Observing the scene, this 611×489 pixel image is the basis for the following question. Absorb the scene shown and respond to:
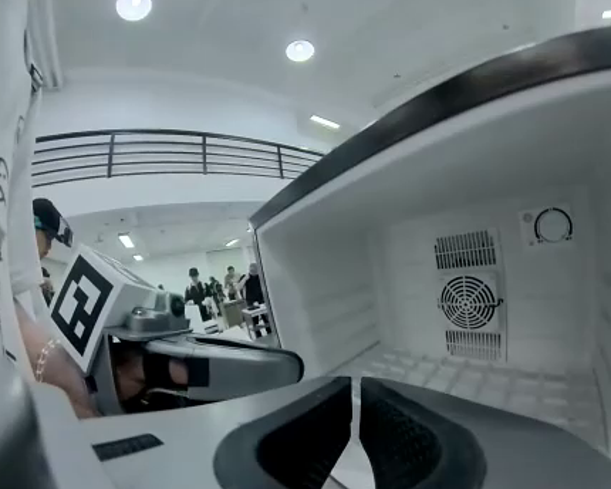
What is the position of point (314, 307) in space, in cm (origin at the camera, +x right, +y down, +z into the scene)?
(1.2, 9.5, 31.4)

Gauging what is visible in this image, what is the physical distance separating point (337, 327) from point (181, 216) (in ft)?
14.11

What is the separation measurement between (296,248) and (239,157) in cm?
429.8

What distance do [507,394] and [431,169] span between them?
0.25 m

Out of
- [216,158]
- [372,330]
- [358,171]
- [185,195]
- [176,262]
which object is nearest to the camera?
[358,171]

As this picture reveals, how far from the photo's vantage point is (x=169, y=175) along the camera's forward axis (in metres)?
3.32

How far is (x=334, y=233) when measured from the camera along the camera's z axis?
350mm

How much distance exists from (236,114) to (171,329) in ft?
16.38

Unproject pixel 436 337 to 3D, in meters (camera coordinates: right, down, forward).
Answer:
(0.214, 0.153, 0.288)

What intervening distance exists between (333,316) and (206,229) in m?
5.20

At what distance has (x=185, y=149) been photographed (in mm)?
3532

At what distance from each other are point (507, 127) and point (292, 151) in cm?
518.4

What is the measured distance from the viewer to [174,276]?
510.8cm

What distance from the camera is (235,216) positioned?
182.59 inches

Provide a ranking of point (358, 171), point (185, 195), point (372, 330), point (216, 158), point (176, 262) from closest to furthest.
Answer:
point (358, 171), point (372, 330), point (185, 195), point (216, 158), point (176, 262)

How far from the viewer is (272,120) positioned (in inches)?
181.21

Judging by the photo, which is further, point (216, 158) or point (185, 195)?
point (216, 158)

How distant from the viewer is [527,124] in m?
0.06

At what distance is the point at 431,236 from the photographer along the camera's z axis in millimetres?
287

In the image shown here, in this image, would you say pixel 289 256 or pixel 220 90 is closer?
pixel 289 256

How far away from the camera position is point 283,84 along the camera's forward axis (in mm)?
4462

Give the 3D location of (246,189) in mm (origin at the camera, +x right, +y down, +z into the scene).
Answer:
(-1102, -1014, 4041)

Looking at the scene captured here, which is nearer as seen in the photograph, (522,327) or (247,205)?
(522,327)
